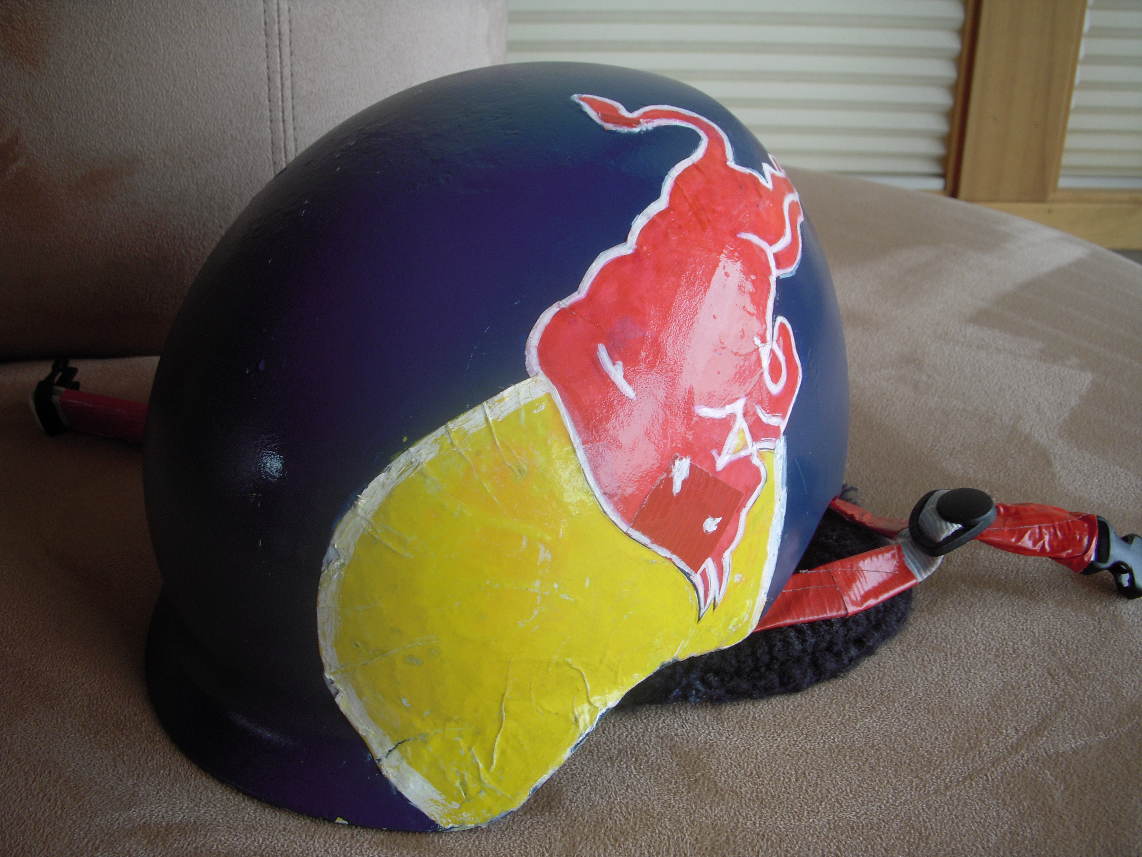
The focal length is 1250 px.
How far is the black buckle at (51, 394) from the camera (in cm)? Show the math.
Edge pixels: (66, 357), (45, 431)
Physical size: about 4.2 cm
Size in the image = sqrt((66 - 45)^2 + (431 - 357)^2) = 77 px
Depth = focal length * physical size / size in the image = 1250 * 4.2 / 77 = 68.2 cm
